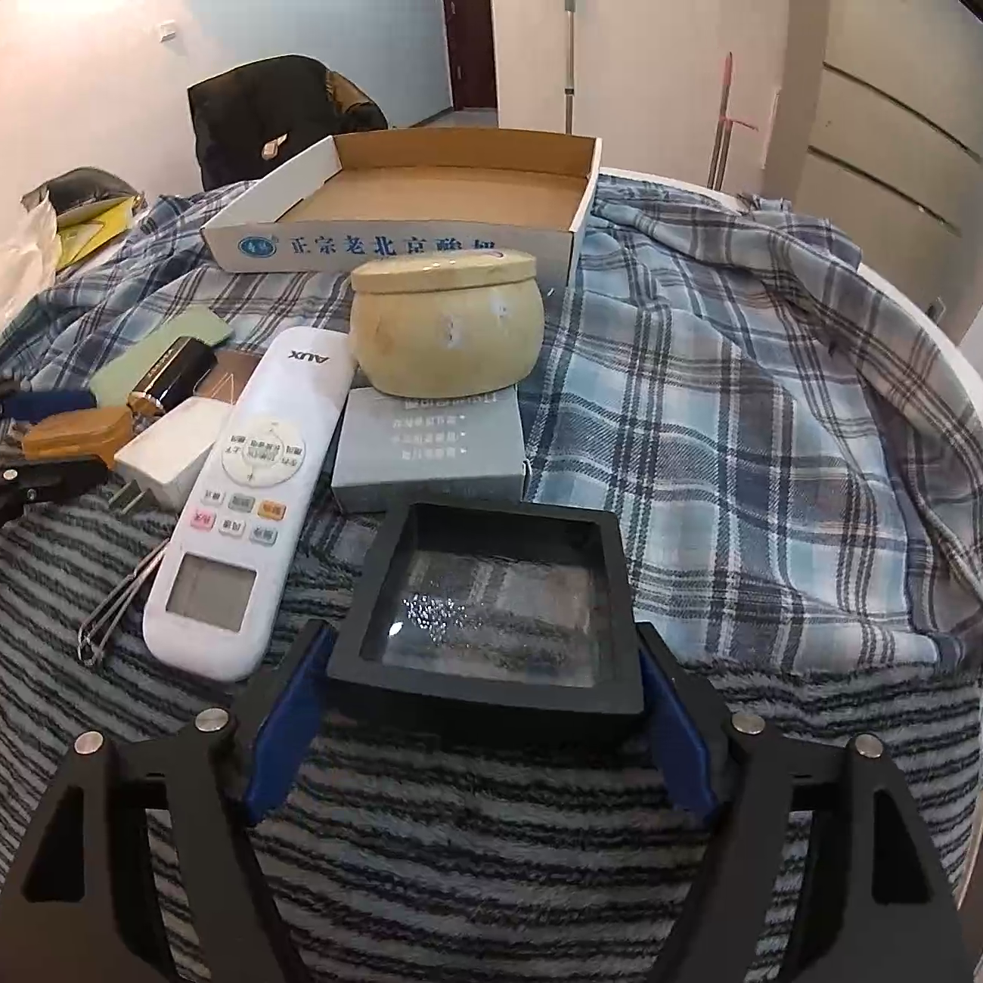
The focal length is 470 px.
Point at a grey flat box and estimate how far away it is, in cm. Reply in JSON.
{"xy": [431, 447], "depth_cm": 15.2}
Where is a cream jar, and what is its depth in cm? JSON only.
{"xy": [446, 326], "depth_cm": 14.1}
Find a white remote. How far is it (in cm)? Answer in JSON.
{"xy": [249, 492], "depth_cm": 13.4}
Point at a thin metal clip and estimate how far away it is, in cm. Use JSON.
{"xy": [113, 606], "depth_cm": 11.0}
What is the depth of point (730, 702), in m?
0.096
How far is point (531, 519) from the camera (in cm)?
13.2
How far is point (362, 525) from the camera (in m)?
0.160
